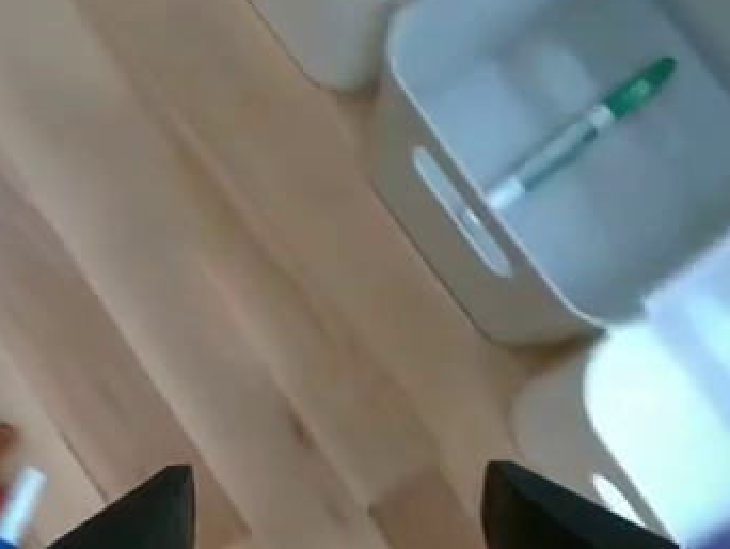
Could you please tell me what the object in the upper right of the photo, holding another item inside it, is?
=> It is an open plastic storage bin with an oval handle hole in its side.
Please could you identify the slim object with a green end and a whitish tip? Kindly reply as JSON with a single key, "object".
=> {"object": "pen or marker"}
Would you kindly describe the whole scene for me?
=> The photo looks down at a wooden surface with light-coloured plastic bins along the upper and right sides, one of which holds a green-capped pen or marker. Two dark gripper fingers show at the bottom edge, and part of a red, white and blue object is visible in the lower left corner. The image is slightly blurry, and the bin at the lower right is brightly lit.
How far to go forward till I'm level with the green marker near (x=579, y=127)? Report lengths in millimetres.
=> 250 mm
